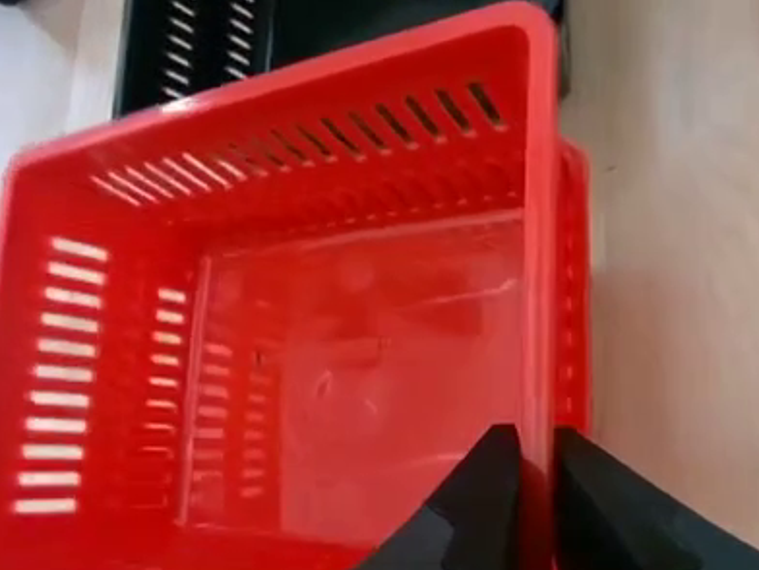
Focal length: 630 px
Question: What three-part shift, in the hand's frame, reaches the red basket seen at <285, 293>?
A. 6.7 cm to the right, 0.7 cm up and 8.6 cm forward B. 6.7 cm to the left, 0.7 cm up and 8.6 cm forward
Answer: B. 6.7 cm to the left, 0.7 cm up and 8.6 cm forward

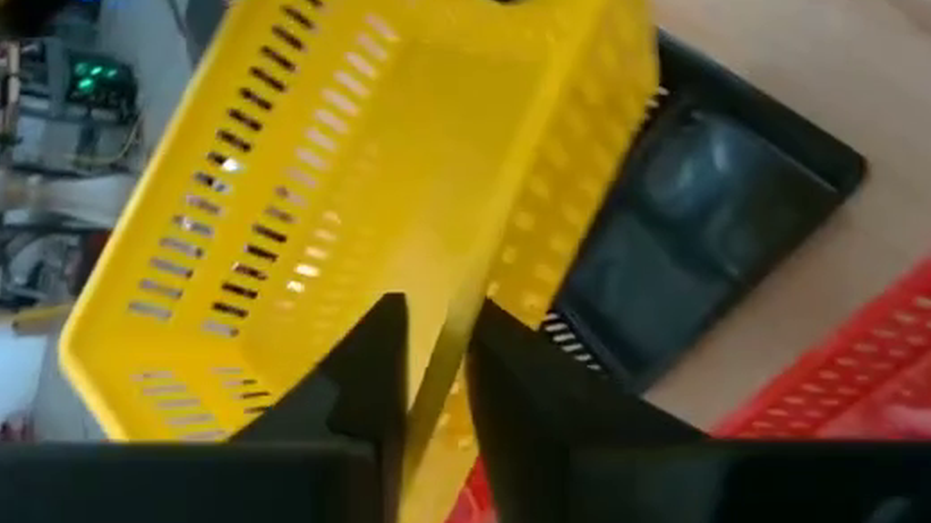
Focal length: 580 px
Question: What three-part shift, in the hand's frame, reaches the yellow basket seen at <409, 119>?
A. 0.5 cm to the left, 2.1 cm up and 10.0 cm forward B. 0.5 cm to the left, 2.1 cm down and 10.0 cm forward
Answer: A. 0.5 cm to the left, 2.1 cm up and 10.0 cm forward

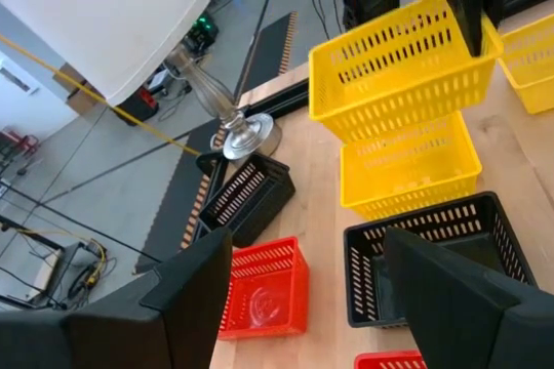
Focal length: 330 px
Question: What three-part shift, in the hand's frame, reaches the red basket seen at <266, 311>?
A. 2.5 cm to the right, 24.6 cm up and 25.8 cm forward B. 2.5 cm to the left, 24.6 cm down and 25.8 cm forward C. 2.5 cm to the right, 24.6 cm down and 25.8 cm forward D. 2.5 cm to the left, 24.6 cm up and 25.8 cm forward
Answer: B. 2.5 cm to the left, 24.6 cm down and 25.8 cm forward

